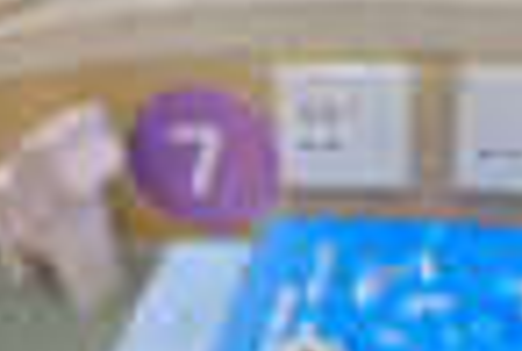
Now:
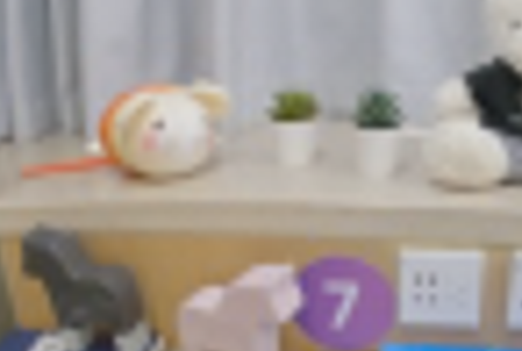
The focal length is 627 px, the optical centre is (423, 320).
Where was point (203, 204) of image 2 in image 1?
[7, 36]
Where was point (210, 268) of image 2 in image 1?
[25, 124]
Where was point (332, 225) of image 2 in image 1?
[172, 39]
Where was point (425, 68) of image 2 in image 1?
out of view
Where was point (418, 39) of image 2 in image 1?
out of view
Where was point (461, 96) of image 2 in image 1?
out of view
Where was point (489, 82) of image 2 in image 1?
out of view
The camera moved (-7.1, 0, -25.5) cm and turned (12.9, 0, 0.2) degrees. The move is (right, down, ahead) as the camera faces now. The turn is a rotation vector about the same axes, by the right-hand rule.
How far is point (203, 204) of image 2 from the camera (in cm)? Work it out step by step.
Match in image 1: (7, 36)
Lens distortion: too large to triangulate
Depth ≈ 64.1 cm
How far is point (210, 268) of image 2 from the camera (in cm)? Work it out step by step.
Match in image 1: (25, 124)
Lens distortion: too large to triangulate
Depth ≈ 67.5 cm
